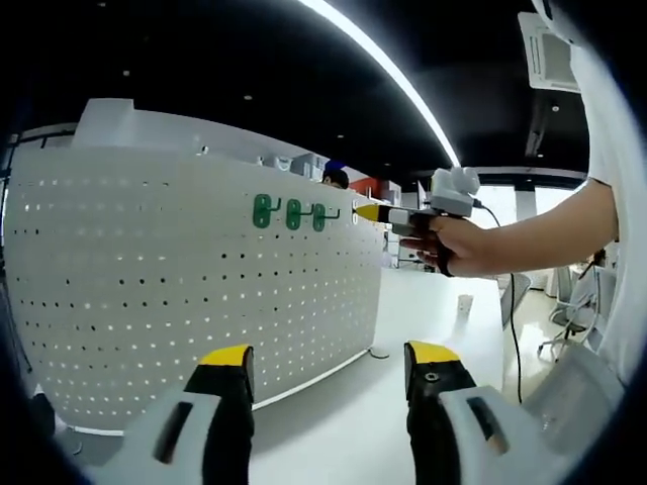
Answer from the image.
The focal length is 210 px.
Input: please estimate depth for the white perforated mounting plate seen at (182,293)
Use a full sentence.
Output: Looking through the camera, the white perforated mounting plate seen at (182,293) is about 19.7 centimetres away.
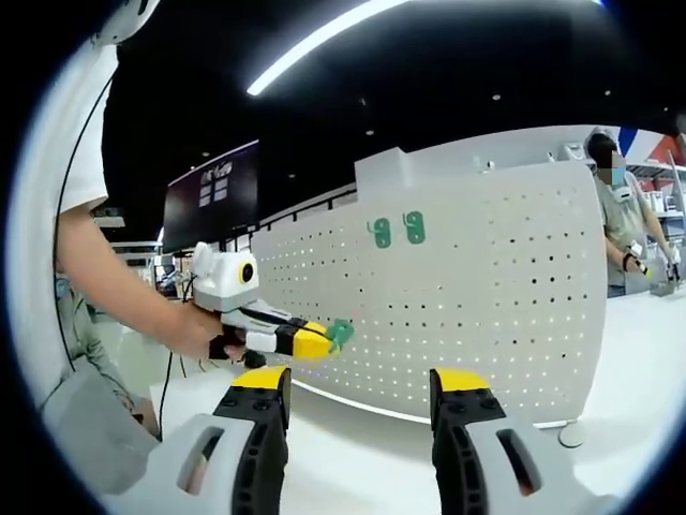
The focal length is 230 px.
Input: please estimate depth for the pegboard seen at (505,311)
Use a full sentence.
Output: Looking through the camera, the pegboard seen at (505,311) is about 23.6 centimetres away.
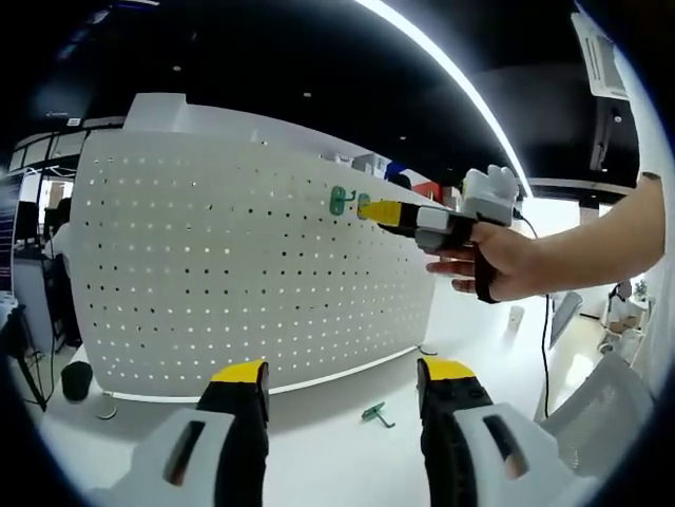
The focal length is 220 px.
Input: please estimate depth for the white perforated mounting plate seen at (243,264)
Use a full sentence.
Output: Looking through the camera, the white perforated mounting plate seen at (243,264) is about 26.4 centimetres away.
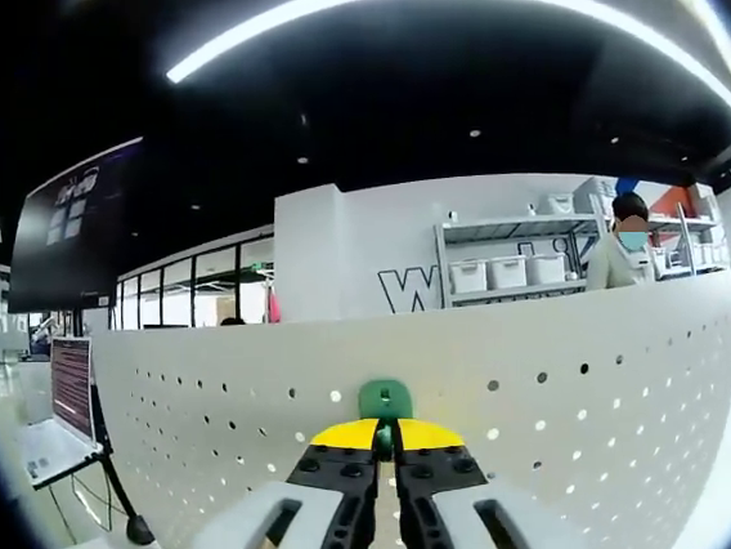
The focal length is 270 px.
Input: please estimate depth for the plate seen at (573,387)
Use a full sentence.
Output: Looking through the camera, the plate seen at (573,387) is about 9.7 centimetres away.
